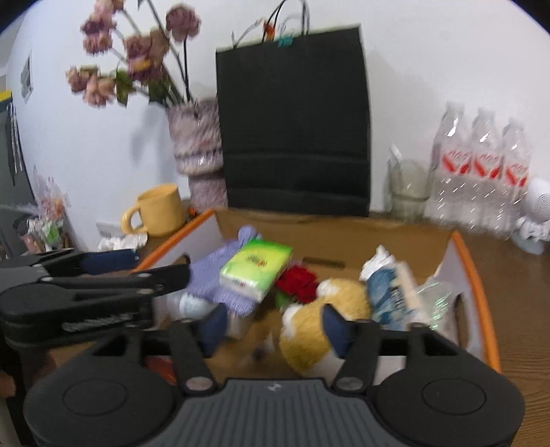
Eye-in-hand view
- Along the viewing direction, how far away is the spot at (389, 281)? (in mm) Digits only.
= 190
- how much behind the spot at (452, 245) is the spot at (165, 95)
(in mm) Digits only.
= 171
- The spot at (337, 363) is how far from the camera? (in mm) Digits only.
= 162
- Which is nearest the camera out of the spot at (285, 304) and the spot at (279, 111)?
= spot at (285, 304)
- Work out how far the spot at (402, 270) is from the spot at (337, 363). (in mm) Digits only.
= 93
